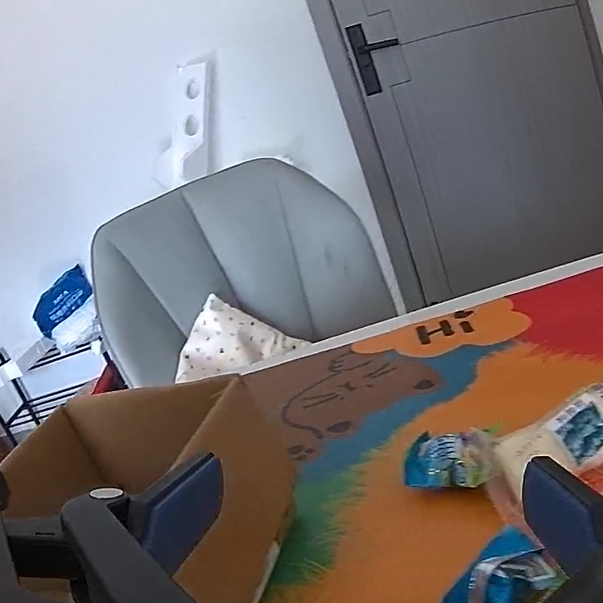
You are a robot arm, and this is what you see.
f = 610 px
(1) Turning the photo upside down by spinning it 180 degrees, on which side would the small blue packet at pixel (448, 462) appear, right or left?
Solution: Left.
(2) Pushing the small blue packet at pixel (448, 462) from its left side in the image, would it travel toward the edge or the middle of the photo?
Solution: The edge.
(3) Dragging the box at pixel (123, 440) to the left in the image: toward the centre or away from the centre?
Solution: Away from the centre.
